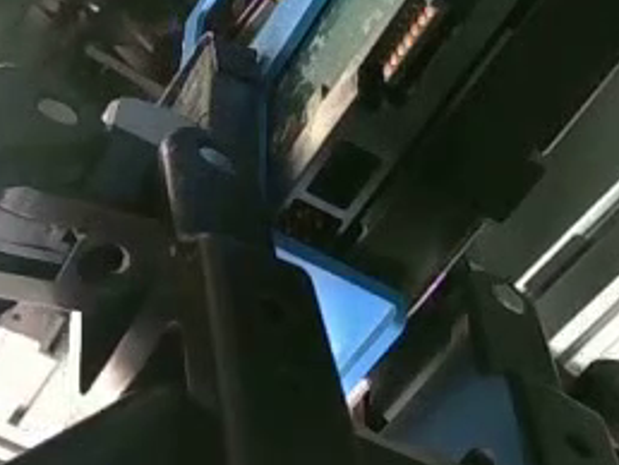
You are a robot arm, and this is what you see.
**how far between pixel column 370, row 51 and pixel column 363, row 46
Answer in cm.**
0.3 centimeters.

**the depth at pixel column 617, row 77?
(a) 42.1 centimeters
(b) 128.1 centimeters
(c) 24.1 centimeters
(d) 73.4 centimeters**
a

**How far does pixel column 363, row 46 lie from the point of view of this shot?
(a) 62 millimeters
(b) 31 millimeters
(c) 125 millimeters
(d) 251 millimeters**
c

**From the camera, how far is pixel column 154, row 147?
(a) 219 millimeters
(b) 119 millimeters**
b

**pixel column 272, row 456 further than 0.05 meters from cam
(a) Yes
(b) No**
a

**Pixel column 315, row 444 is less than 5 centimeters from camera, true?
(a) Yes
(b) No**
b

